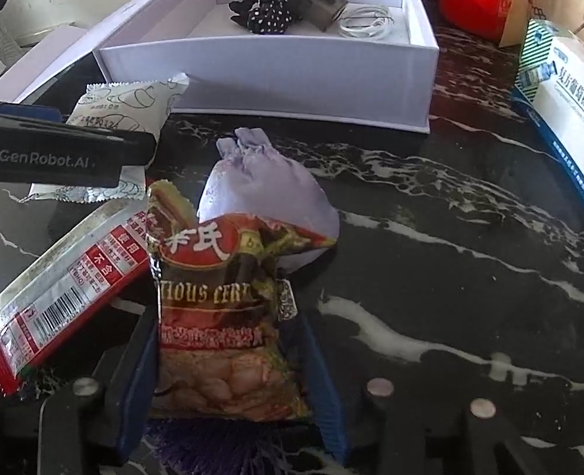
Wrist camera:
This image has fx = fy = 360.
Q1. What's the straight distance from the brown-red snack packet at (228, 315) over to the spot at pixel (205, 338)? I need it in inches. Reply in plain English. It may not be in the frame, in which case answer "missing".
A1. Roughly 0.4 inches.

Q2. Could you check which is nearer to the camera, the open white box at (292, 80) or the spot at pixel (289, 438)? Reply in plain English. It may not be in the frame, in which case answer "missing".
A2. The spot at pixel (289, 438) is nearer the lens.

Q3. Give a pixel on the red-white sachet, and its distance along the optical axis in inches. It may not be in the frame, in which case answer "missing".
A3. (69, 292), 6.0 inches

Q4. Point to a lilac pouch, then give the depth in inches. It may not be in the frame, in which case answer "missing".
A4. (263, 180), 6.2 inches

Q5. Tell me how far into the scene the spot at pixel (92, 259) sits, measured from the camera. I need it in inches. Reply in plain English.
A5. The spot at pixel (92, 259) sits about 6.4 inches away.

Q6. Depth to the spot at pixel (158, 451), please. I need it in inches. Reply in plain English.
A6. Roughly 4.8 inches from the viewpoint.

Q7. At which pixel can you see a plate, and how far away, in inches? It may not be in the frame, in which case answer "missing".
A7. missing

